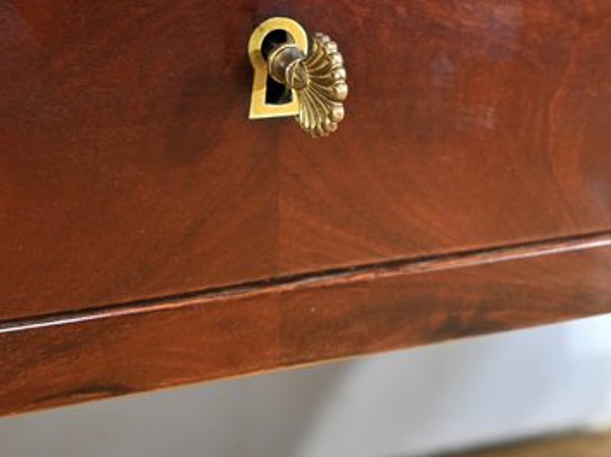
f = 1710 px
### Looking at this photo, what's the depth of the ornate brass fitting at (297,76)?
A: 32 cm
B: 48 cm
B

### Roughly how far is the keyhole at (271,83) from the ornate brass fitting at (297,76) in the actual scene?
A: 2 cm
B: 1 cm
A

### distance from camera to the spot at (190,49)?
A: 49 cm
B: 103 cm
C: 23 cm
D: 218 cm
A

